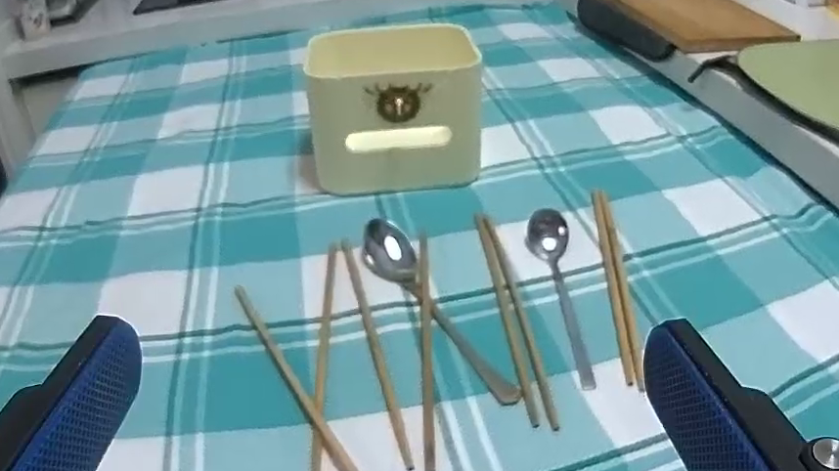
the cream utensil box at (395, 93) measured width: 15.2 cm
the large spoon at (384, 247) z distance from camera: 46.8 cm
